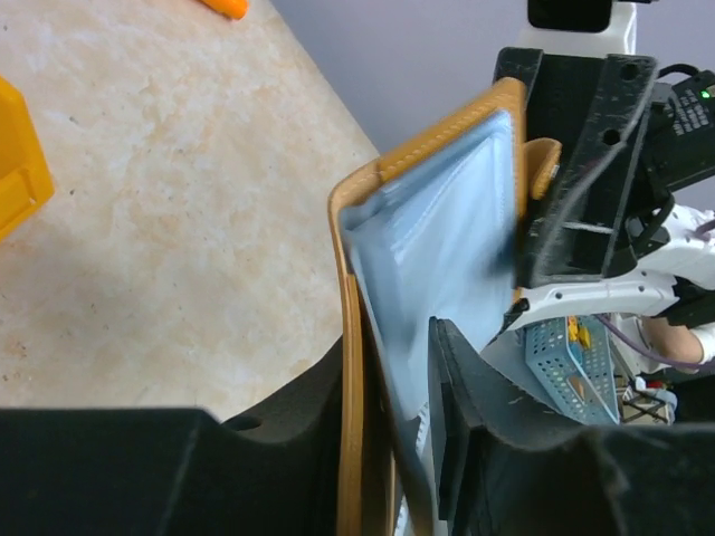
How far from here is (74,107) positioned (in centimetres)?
36.8

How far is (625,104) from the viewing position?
0.641ft

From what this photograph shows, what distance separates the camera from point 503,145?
142mm

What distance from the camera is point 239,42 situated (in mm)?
553

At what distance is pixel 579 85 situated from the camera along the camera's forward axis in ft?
0.716

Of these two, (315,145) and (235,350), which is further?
(315,145)

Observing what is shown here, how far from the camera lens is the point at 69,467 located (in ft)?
0.119

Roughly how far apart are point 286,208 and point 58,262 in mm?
228

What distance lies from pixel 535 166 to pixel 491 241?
49 mm

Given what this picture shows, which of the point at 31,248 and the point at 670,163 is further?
the point at 31,248

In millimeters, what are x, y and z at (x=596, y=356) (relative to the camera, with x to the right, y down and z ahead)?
(491, 183, 949)

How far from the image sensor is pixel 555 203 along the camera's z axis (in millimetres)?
176

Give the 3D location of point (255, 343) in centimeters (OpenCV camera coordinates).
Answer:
(-8.4, 6.3, 41.0)

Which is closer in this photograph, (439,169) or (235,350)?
(439,169)

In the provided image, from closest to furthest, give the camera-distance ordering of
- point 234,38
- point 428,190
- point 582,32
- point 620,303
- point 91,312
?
1. point 428,190
2. point 582,32
3. point 91,312
4. point 620,303
5. point 234,38

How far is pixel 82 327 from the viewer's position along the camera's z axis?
12.36 inches

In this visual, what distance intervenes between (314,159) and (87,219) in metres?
0.287

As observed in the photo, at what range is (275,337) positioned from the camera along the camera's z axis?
42.8cm

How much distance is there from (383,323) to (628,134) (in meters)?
0.146

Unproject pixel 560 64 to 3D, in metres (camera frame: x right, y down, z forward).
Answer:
(0.097, -0.098, 0.222)

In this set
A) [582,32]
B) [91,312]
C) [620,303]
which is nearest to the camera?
[582,32]

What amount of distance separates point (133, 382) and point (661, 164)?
0.354 metres

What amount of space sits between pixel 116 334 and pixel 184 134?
196 millimetres
